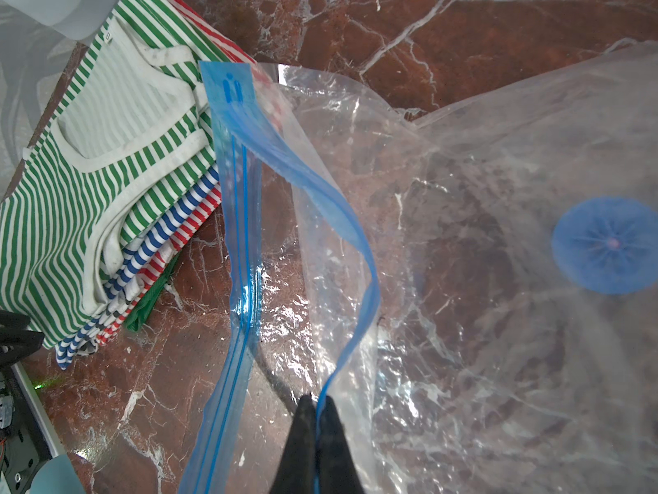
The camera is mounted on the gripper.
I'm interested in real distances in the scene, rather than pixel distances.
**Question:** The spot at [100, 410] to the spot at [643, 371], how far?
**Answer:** 0.463 meters

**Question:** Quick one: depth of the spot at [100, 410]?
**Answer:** 0.295 meters

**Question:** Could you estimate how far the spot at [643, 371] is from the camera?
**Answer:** 0.163 meters

